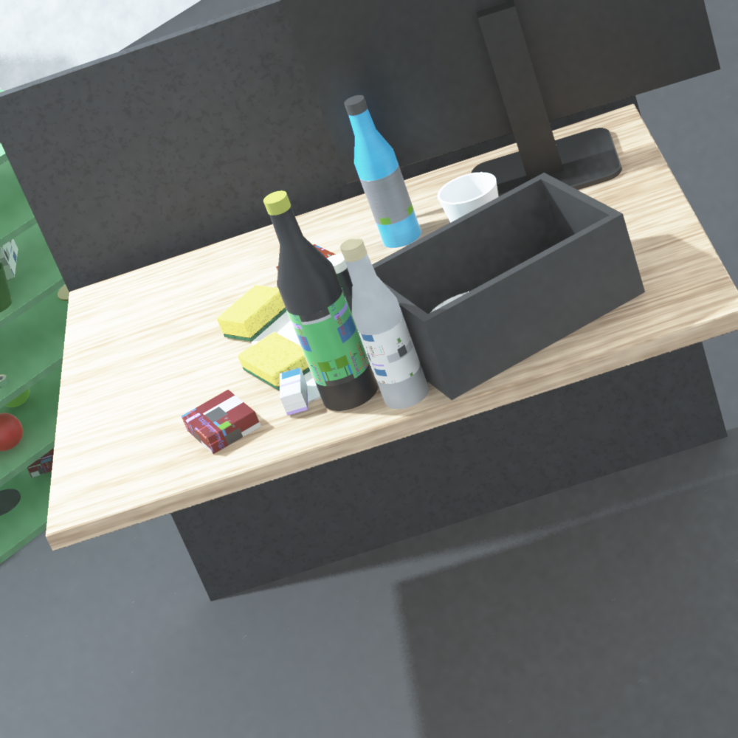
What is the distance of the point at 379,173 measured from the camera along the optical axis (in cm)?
280.6

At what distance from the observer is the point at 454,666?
3113 millimetres

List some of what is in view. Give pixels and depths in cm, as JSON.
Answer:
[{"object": "monitor", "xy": [495, 74], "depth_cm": 280.3}]

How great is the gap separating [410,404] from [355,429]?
0.078m

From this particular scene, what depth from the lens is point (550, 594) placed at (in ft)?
10.459

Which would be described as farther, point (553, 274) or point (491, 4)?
point (491, 4)

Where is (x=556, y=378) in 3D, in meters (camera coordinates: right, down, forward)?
(0.237, 0.012, 2.456)

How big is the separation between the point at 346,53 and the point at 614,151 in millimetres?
426

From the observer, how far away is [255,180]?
308.0 centimetres

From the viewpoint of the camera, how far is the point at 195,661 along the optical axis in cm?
333.8

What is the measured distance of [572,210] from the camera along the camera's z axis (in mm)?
2586

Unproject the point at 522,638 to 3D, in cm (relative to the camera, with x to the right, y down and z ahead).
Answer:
(24.6, 43.1, 311.8)

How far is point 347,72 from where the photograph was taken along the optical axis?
2823 millimetres

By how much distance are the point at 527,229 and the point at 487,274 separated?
8.1 centimetres

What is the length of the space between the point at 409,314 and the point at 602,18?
627 millimetres

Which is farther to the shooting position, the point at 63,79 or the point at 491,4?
the point at 63,79

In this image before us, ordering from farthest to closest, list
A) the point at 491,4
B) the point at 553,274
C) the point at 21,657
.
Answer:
the point at 21,657
the point at 491,4
the point at 553,274

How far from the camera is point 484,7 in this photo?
109.41 inches
